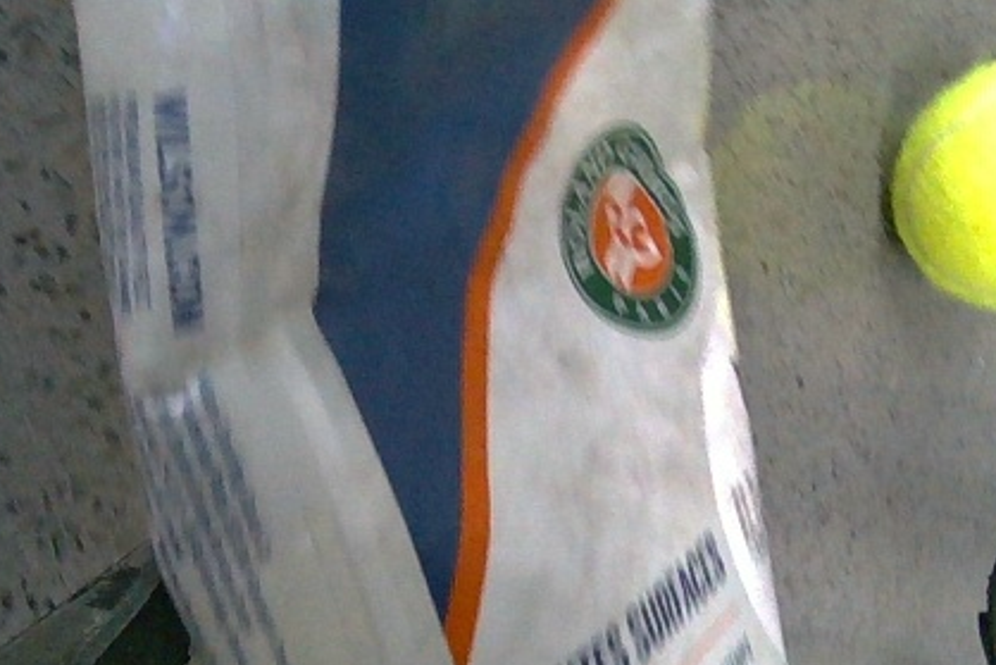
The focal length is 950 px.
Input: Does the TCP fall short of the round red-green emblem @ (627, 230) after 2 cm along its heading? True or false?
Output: true
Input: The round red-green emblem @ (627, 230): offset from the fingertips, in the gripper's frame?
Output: right: 0.8 cm; up: 2.4 cm; forward: 3.3 cm
